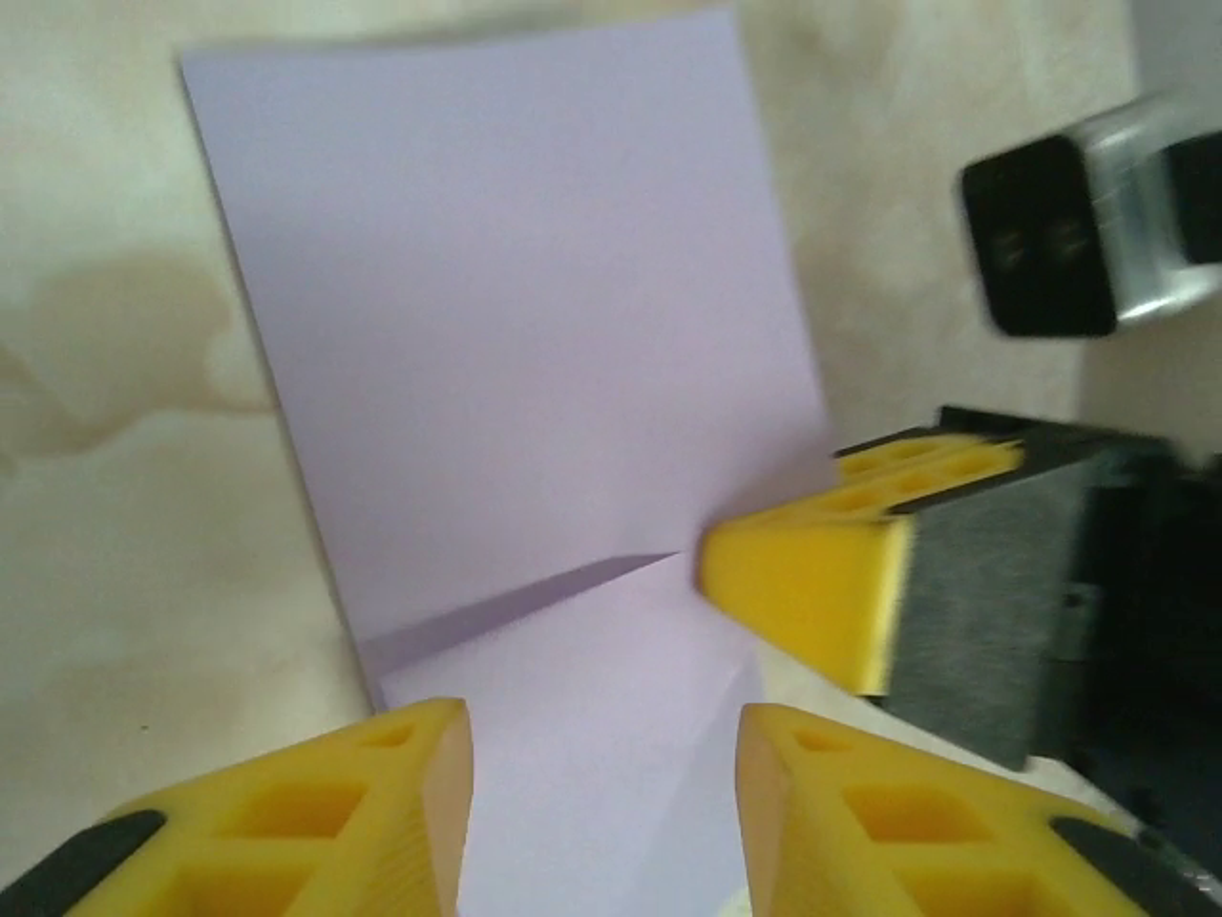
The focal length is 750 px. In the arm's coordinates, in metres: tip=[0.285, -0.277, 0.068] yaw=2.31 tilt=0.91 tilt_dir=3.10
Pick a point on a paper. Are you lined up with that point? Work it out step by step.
Paper: at (510, 247)
Spot straight below the gripper: (403, 687)
Error right in the image ≈ 0.015 m
Error up in the image ≈ 0.084 m
Image right, in the arm's axes = (cos(yaw), sin(yaw)) = (cos(2.31), sin(2.31)) = (-0.674, 0.739)
Image up, in the arm's axes = (-sin(yaw), cos(yaw)) = (-0.739, -0.674)
Move = error right × image right + error up × image up = 0.015 × (-0.674, 0.739) + 0.084 × (-0.739, -0.674) = (-0.072, -0.046) m
Goal = tip + move = (0.285, -0.277) + (-0.072, -0.046) = (0.213, -0.323) m
Length of the move = √((-0.072)² + (-0.046)²) = 0.085 m
Lined up (within 0.02 m)? 0.085 ≥ 0.02, so no
